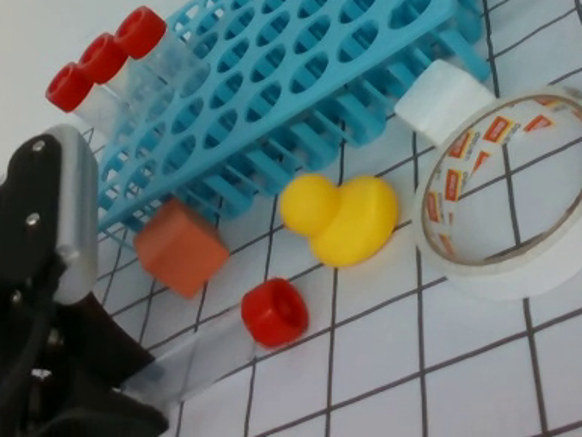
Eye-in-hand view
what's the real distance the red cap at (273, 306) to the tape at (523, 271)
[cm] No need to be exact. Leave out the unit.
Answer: 12
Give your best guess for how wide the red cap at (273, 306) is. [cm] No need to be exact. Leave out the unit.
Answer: 3
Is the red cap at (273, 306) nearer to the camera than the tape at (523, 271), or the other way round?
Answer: tape
